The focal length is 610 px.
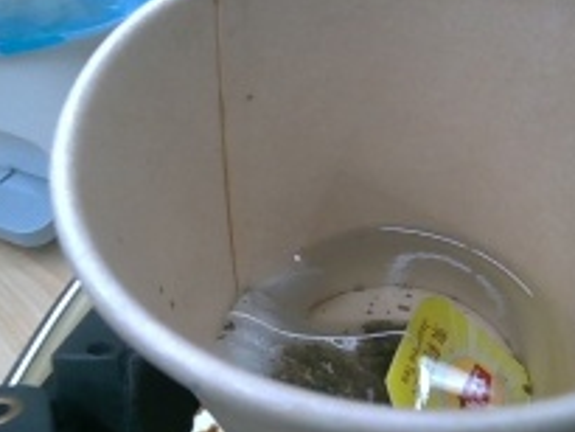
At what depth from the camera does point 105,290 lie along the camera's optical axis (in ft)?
0.179

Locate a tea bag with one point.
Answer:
[352, 354]

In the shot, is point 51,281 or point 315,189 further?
point 51,281

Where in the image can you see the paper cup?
[430,248]

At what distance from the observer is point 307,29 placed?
97 millimetres

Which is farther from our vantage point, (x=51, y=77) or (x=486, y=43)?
(x=51, y=77)

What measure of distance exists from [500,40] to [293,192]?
5.4 cm

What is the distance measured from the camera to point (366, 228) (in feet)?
0.490

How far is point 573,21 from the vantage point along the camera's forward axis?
0.279 feet

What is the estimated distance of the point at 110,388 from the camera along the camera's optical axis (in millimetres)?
71

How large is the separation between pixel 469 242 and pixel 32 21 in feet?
0.643

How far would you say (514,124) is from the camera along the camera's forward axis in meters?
0.104

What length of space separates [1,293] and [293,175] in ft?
0.886

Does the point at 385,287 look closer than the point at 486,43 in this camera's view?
No

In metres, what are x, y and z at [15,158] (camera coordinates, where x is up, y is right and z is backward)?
(0.032, -0.151, -0.355)

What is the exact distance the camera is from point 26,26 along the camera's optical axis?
0.821 feet

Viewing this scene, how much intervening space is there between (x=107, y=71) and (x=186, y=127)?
1.9 cm

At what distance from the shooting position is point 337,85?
0.110 metres

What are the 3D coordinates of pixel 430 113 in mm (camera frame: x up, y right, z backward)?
(20, 27, -115)
